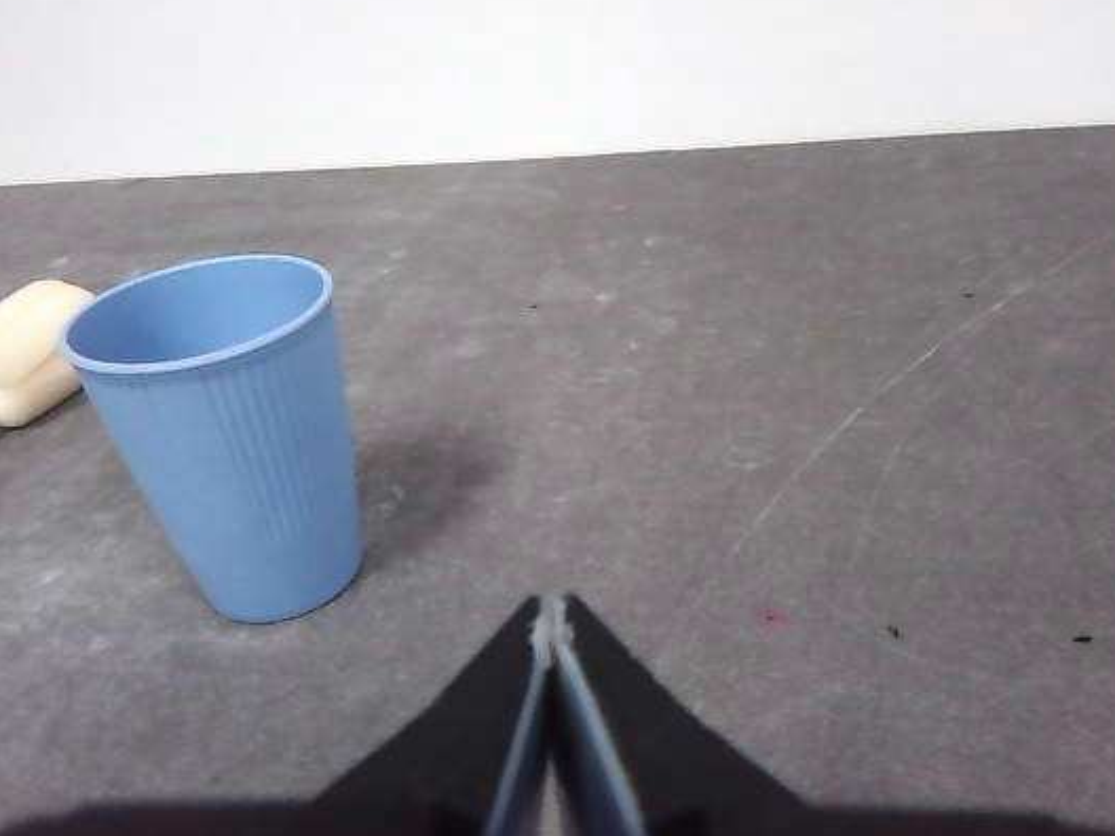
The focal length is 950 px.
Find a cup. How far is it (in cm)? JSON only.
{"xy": [233, 440], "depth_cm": 26.6}
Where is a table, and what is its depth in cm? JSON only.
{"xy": [877, 461], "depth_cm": 36.3}
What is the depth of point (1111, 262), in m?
0.480
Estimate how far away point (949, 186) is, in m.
0.599
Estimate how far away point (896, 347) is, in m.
0.436
